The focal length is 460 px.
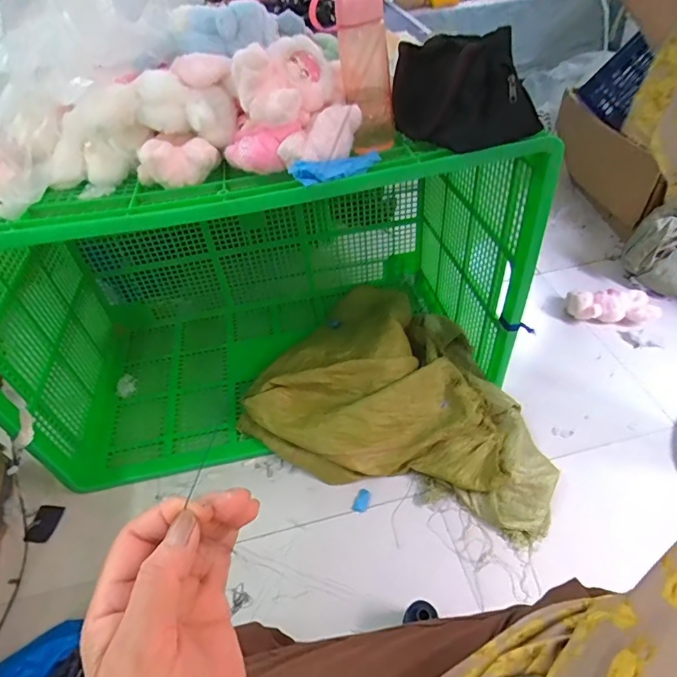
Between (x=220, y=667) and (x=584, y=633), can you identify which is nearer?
(x=220, y=667)

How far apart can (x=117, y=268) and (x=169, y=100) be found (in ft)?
2.452

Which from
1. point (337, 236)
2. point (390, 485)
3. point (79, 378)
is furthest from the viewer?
point (337, 236)

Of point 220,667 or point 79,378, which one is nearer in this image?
point 220,667

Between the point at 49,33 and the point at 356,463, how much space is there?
2.942 ft

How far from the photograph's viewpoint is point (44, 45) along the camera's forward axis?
60.3 cm

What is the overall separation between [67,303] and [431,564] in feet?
3.531

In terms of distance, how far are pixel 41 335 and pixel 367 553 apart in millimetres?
872

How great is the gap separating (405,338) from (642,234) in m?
0.860

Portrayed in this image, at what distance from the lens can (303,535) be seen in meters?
0.980

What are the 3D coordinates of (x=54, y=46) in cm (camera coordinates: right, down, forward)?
(-37.5, -38.5, 60.7)

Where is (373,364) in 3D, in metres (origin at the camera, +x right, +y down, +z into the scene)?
(0.079, 0.060, 1.048)

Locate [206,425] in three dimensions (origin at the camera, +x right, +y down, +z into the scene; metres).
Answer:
(-0.337, 0.223, 1.178)

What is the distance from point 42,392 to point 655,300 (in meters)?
1.637

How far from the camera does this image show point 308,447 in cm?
103.9

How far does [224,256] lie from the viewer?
1.345m

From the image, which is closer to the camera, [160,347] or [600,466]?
[600,466]

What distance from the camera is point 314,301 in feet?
4.976

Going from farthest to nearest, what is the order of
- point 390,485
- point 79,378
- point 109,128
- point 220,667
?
point 79,378 → point 390,485 → point 109,128 → point 220,667

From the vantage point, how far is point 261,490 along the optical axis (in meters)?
1.054

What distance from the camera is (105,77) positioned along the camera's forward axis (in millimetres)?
657

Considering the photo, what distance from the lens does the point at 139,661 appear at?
193 millimetres

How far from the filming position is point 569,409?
3.805 ft
